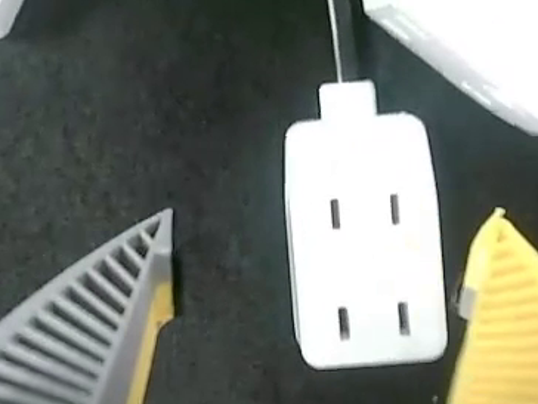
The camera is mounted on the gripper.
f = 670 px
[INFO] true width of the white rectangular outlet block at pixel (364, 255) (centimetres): 2.7
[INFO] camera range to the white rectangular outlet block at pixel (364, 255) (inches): 4.9
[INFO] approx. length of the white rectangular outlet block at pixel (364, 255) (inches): 2.1
